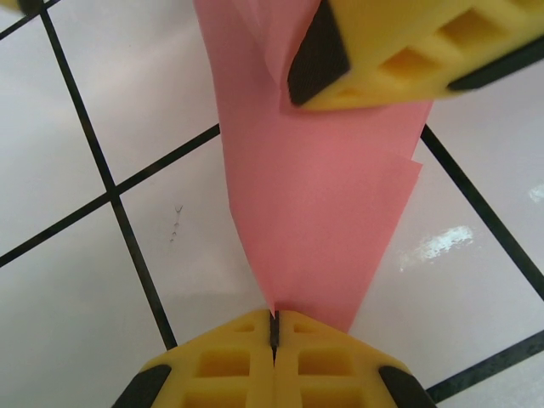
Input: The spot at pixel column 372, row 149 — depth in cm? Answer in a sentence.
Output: The spot at pixel column 372, row 149 sits 9.8 centimeters from the camera.
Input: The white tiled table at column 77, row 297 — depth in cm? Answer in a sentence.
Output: The white tiled table at column 77, row 297 sits 11.4 centimeters from the camera.
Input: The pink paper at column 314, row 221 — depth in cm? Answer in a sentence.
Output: The pink paper at column 314, row 221 sits 9.7 centimeters from the camera.
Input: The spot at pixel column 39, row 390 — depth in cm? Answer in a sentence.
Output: The spot at pixel column 39, row 390 sits 11.0 centimeters from the camera.
